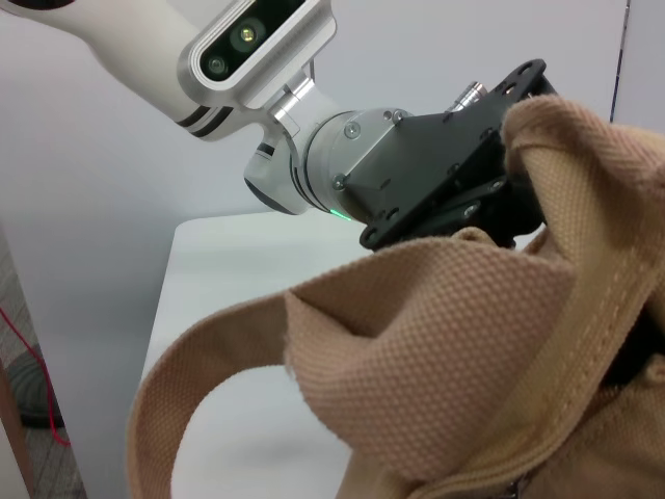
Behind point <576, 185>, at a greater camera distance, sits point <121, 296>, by 69.9 cm.
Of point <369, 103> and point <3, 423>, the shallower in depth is point <369, 103>.
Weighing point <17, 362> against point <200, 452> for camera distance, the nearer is point <200, 452>.
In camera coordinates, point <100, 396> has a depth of 88.9 cm.
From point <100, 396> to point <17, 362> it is 84.6 cm.
